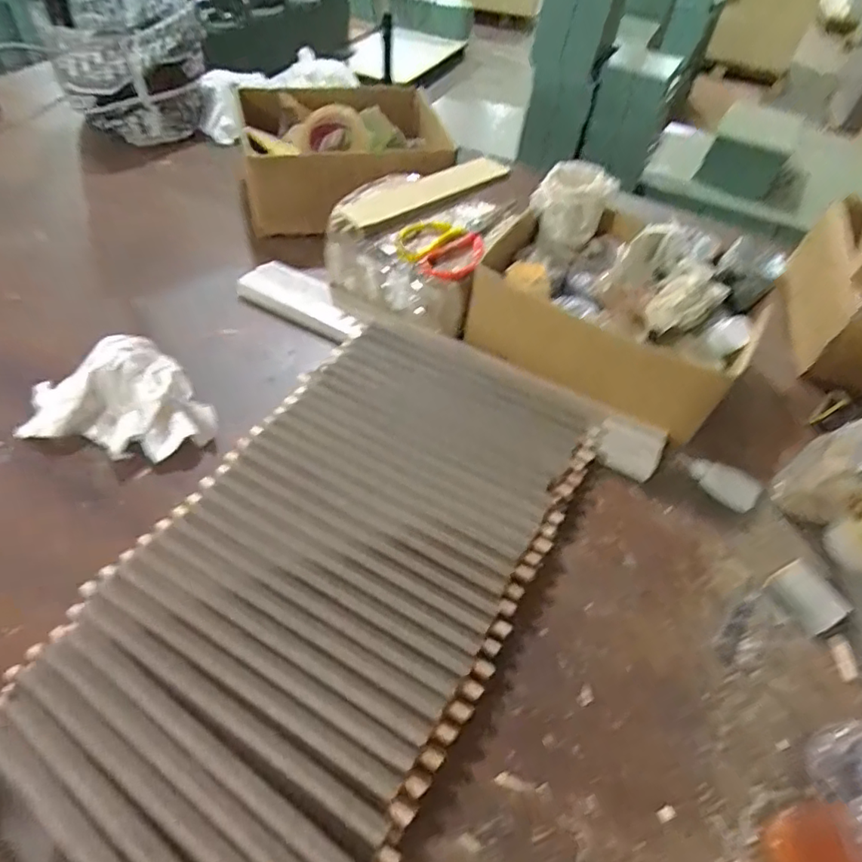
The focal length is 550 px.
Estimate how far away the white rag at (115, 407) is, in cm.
60.3
